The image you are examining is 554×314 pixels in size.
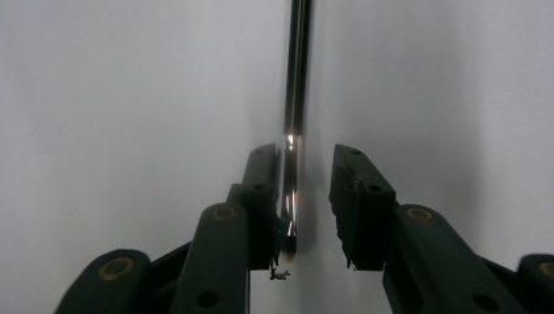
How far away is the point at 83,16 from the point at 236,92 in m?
0.065

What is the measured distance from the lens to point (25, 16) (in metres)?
0.107

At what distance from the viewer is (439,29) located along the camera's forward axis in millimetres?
111

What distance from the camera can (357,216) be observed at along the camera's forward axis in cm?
7.3

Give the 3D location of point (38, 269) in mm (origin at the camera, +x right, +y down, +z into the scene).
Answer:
(-106, 50, 125)

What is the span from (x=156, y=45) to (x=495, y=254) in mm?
170

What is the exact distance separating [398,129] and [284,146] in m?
0.047

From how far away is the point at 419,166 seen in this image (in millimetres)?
120

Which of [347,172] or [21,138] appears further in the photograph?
[21,138]

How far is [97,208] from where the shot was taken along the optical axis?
0.121 m

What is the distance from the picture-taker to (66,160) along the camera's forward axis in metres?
0.117

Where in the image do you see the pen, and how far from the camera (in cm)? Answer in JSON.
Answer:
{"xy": [294, 130], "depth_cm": 11.6}

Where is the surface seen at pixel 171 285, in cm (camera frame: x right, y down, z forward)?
(-2.4, 2.9, 6.3)

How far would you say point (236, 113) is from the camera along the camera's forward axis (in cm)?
11.5

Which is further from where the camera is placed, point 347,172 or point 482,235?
point 482,235

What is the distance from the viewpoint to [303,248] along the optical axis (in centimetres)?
12.5

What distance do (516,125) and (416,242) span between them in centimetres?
9.6

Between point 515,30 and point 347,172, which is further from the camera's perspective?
point 515,30
